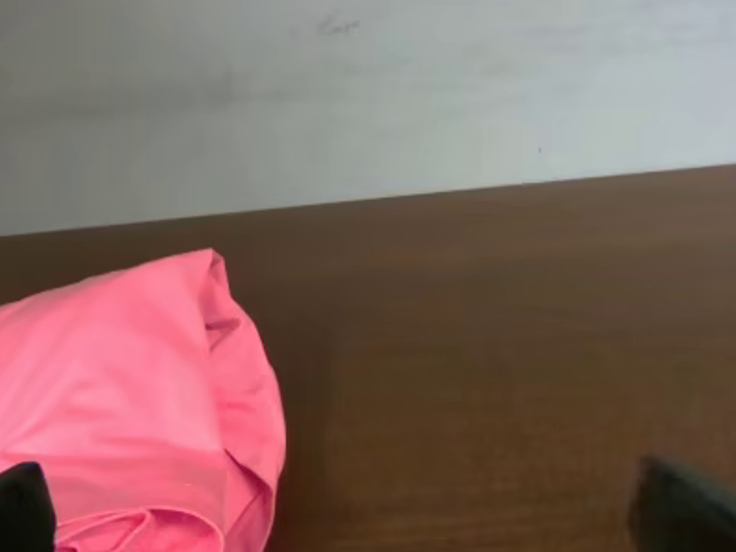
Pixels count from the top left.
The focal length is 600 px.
From where the camera is, is pixel <113, 67> the more distant one compared to pixel <559, 261>? Write 1 for yes and 0 for no. 1
Which is at less depth: pixel <688, 255> or pixel <521, 54>? pixel <688, 255>
Based on this photo, what's the distance between pixel <559, 261> and pixel <521, 54> (centimetres)? Leave out the unit. 20.4
At what distance from the camera does pixel <211, 152> appear (centimetres)? Leave out the unit. 59.8
Depth of pixel <174, 493> from the viewer (centimetres)? Leave out the unit. 21.8
Find out if pixel <526, 333> is farther than 20cm from the camera
Write 1 for yes and 0 for no. 1
